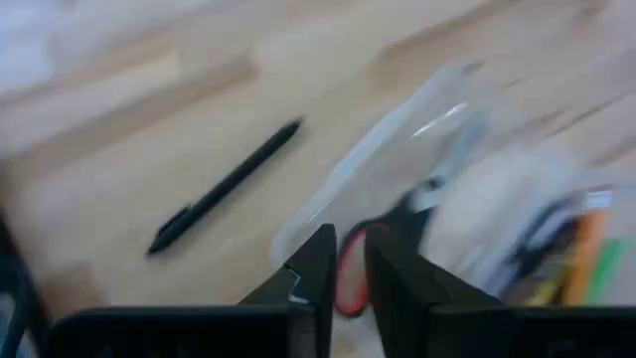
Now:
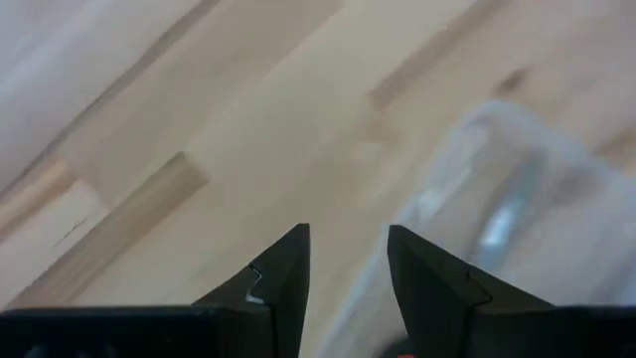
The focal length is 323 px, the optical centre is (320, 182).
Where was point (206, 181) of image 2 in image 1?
[259, 70]
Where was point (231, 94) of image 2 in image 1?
[288, 27]
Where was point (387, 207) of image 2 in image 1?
[376, 122]
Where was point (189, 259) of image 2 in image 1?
[228, 122]
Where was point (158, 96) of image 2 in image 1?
[241, 16]
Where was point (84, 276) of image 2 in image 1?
[148, 115]
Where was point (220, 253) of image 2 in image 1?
[251, 123]
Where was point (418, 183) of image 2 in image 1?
[400, 112]
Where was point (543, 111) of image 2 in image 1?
[489, 89]
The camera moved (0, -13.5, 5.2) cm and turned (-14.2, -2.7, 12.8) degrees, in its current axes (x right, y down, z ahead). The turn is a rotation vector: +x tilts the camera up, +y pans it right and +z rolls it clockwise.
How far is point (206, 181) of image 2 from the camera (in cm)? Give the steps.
In image 1: (259, 70)
Lens distortion: small
With the camera's turn undone = (259, 70) rotated by (14.2, 2.7, -12.8) degrees = (233, -10)
Disparity in y = -10 - 181 = -191 px
Pixels from centre = -10 - 182 = -192 px
Depth = (focal length * move down - pixels from centre * move ahead) / disparity = (323 * (-13.5) - (-192) * 5.2) / (-191) = (-4360.5 - (-998.4)) / (-191) = -3362.1 / (-191) = 17.6 cm
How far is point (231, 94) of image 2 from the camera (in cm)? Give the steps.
In image 1: (288, 27)
Lens distortion: small
With the camera's turn undone = (288, 27) rotated by (14.2, 2.7, -12.8) degrees = (250, -73)
Disparity in y = -73 - 94 = -167 px
Pixels from centre = -73 - 182 = -255 px
Depth = (focal length * move down - pixels from centre * move ahead) / disparity = (323 * (-13.5) - (-255) * 5.2) / (-167) = (-4360.5 - (-1326)) / (-167) = -3034.5 / (-167) = 18.2 cm
